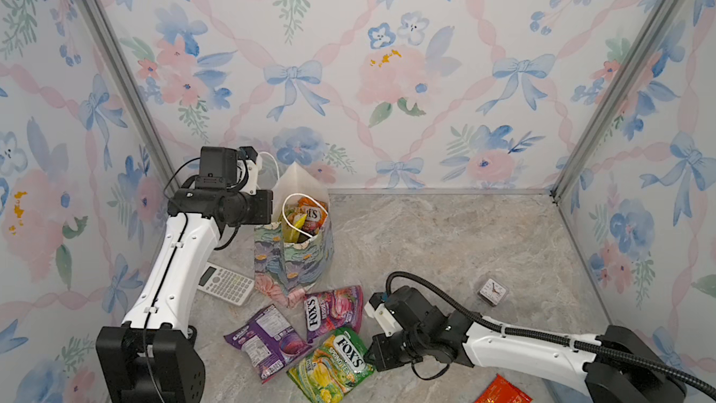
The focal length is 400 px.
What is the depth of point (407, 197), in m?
1.219
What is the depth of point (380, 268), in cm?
105.7
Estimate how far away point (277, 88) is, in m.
1.009
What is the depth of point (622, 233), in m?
0.998
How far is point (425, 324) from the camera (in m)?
0.671
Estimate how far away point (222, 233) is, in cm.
59.9
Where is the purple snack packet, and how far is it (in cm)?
(269, 340), 89.1 cm
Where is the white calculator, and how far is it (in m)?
(233, 287), 1.001 m
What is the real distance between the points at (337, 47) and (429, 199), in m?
0.518
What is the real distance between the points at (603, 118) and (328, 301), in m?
0.843
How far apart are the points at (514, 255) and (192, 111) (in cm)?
95.0
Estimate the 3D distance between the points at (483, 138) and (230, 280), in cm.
79.2
